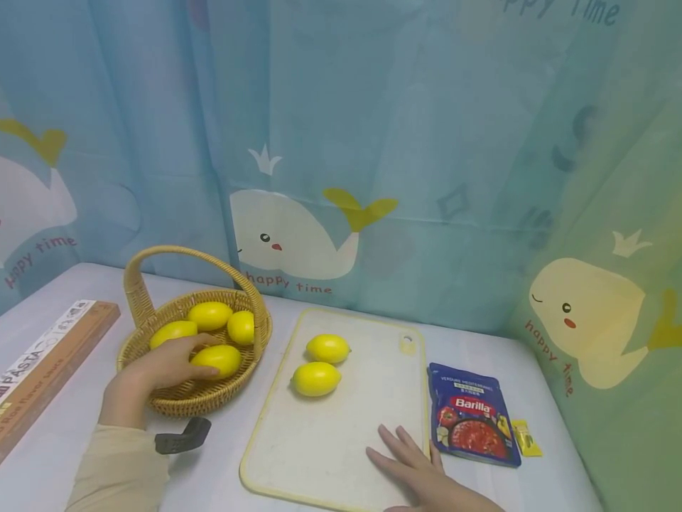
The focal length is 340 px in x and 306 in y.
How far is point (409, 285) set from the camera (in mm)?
660

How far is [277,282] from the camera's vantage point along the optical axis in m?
0.722

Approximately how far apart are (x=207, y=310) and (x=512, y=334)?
63.8 centimetres

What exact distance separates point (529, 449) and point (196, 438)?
19.38 inches

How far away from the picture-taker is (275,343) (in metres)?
0.646

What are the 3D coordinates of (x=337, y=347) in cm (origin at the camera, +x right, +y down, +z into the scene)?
(-0.5, 18.1, 59.8)

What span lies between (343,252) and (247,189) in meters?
0.202

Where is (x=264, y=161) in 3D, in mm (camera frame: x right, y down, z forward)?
(-115, -158, 514)

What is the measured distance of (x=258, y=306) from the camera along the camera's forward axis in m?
0.461

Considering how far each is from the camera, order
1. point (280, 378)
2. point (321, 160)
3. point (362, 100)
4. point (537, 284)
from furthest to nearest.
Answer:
point (537, 284)
point (280, 378)
point (321, 160)
point (362, 100)

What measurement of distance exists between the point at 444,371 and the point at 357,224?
1.119ft

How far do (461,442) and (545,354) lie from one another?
318 millimetres

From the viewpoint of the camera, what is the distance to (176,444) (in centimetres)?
39.4

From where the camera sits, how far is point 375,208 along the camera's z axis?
0.540 metres

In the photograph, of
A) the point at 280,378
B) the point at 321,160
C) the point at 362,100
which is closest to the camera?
the point at 362,100

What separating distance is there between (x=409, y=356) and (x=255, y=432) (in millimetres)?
304

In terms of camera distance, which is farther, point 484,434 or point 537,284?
point 537,284

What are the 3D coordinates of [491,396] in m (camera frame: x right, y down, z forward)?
(0.264, 0.274, 0.584)

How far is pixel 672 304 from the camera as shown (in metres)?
0.436

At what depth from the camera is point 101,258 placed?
765 mm

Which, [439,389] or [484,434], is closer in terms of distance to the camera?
[484,434]

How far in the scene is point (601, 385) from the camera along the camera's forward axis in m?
0.527

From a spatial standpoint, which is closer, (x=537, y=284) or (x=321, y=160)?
(x=321, y=160)
